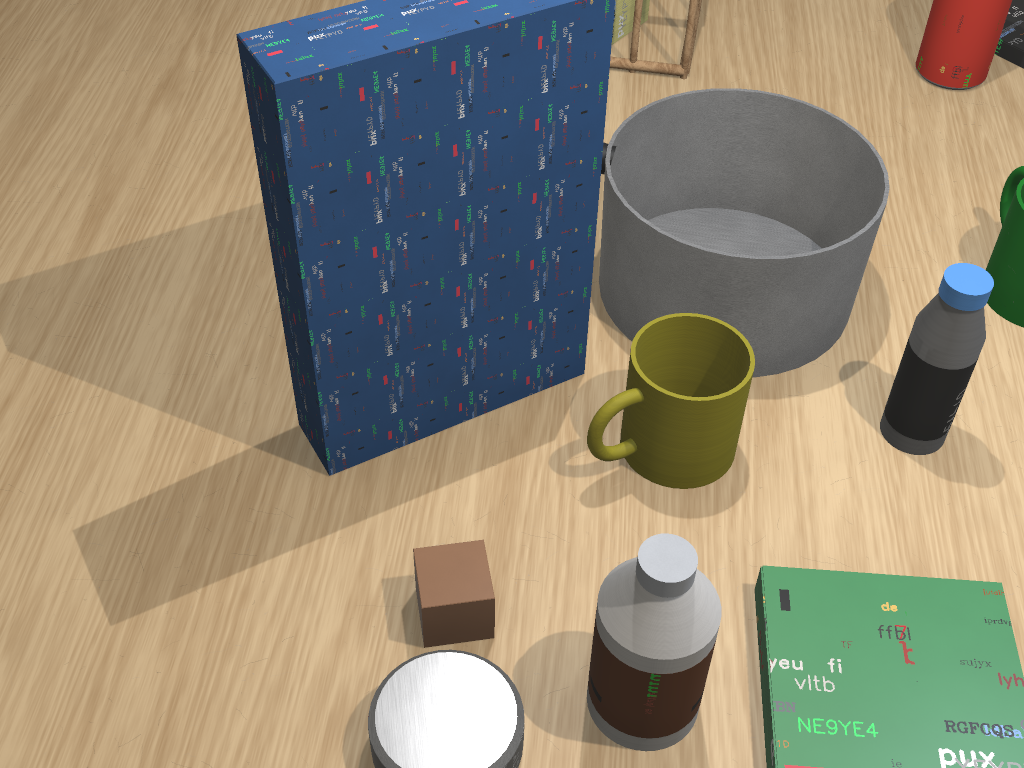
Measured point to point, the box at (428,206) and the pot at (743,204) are 39.0 cm apart.
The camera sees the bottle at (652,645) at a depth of 63.2 cm.
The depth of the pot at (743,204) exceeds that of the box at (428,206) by 30.6 cm.
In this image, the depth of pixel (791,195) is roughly 100.1 cm.
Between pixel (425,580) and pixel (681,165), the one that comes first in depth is pixel (425,580).
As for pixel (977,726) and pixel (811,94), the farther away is pixel (811,94).
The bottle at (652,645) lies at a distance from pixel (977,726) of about 20.1 cm.
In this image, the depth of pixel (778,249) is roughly 100.0 cm.
